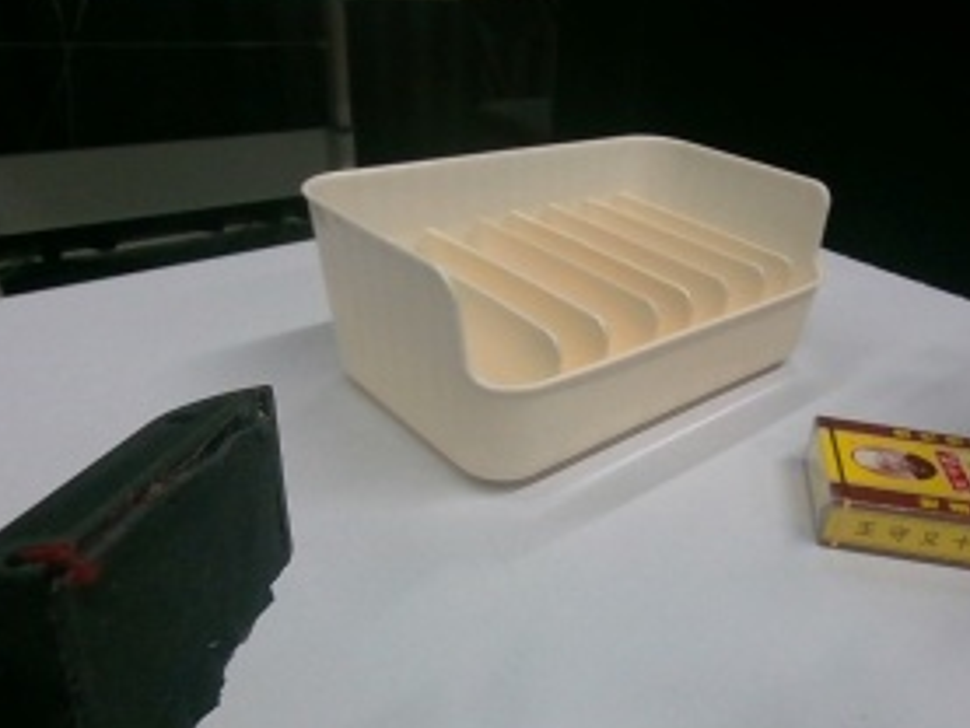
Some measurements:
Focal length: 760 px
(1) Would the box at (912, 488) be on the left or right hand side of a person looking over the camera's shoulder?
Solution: right
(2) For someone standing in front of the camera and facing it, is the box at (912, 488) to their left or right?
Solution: left
